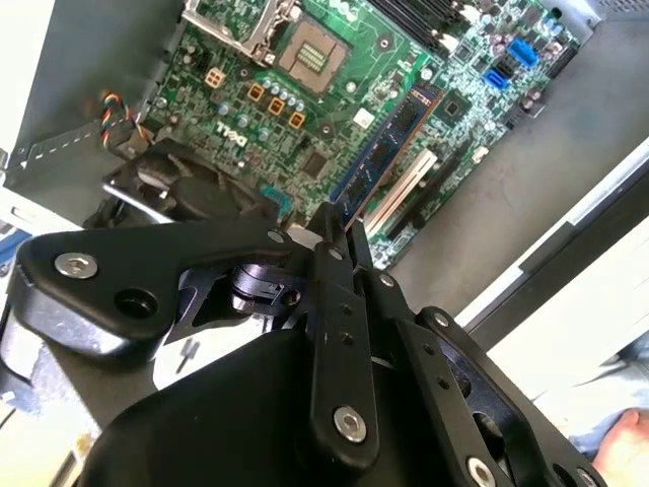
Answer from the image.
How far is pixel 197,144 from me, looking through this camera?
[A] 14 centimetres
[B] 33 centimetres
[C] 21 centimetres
[B] 33 centimetres

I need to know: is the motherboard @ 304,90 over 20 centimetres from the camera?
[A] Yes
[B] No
[A] Yes

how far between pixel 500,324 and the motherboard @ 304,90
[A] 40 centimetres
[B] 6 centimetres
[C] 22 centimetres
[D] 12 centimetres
[C] 22 centimetres

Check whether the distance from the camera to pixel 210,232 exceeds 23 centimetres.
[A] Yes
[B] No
[B] No

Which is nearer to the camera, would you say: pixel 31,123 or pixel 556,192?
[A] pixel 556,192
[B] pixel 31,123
[B] pixel 31,123

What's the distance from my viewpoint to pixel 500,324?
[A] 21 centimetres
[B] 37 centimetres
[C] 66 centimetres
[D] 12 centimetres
[A] 21 centimetres

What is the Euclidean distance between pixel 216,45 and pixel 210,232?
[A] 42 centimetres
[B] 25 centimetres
[B] 25 centimetres

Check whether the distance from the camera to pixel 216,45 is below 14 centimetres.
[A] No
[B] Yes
[A] No

